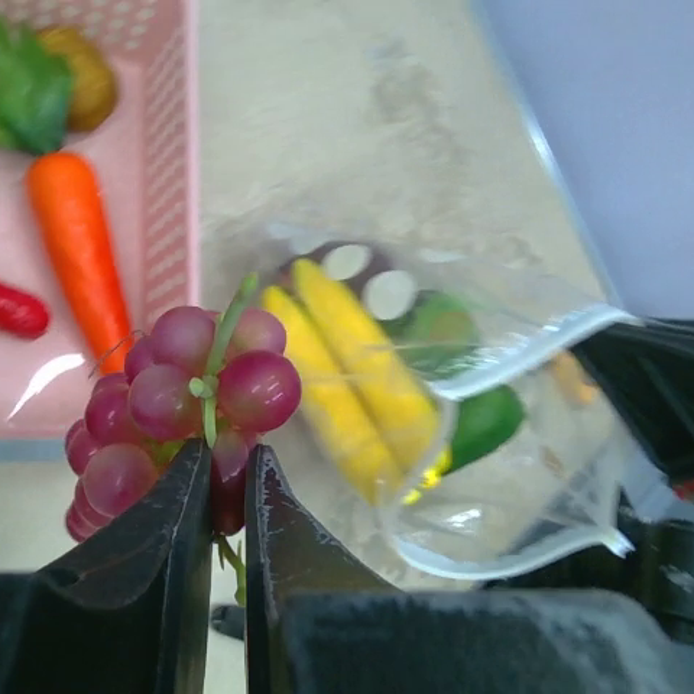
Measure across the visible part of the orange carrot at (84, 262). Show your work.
Actual span: about 3.6 cm
Edges: (55, 271), (112, 254)
Span in pixels = sqrt((112 - 55)^2 + (271 - 254)^2) = 59 px
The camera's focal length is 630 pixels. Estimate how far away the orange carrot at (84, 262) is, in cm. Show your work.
Depth = focal length * actual span / span in pixels = 630 * 3.6 / 59 = 38.4 cm
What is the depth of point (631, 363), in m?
0.280
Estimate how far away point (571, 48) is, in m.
0.652
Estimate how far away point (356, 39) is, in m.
0.564
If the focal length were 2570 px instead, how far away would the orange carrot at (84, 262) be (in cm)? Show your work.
Depth = focal length * actual span / span in pixels = 2570 * 3.6 / 59 = 156.8 cm
